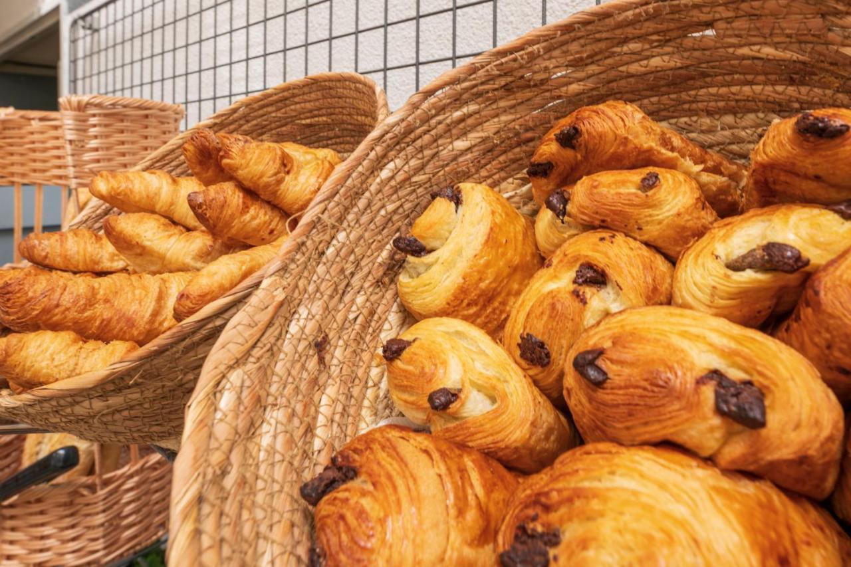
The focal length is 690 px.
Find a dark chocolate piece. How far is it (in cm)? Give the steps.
Position in the image: (770, 258)
Edge pixels: (724, 264), (808, 258)
Span in pixels = √((808 - 724)² + (264 - 258)²) = 84 px
Physical span ≈ 3.4 cm
Depth = focal length · physical span / span in pixels = 690 · 3.4 / 84 = 27.9 cm
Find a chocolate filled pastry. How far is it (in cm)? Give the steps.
Position in the image: (707, 396)
Edge pixels: (569, 352), (840, 439)
Span in pixels = √((840 - 569)² + (439 - 352)²) = 285 px
Physical span ≈ 10.2 cm
Depth = focal length · physical span / span in pixels = 690 · 10.2 / 285 = 24.7 cm
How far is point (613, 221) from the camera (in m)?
0.35
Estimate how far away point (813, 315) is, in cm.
26.4
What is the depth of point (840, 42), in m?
0.33
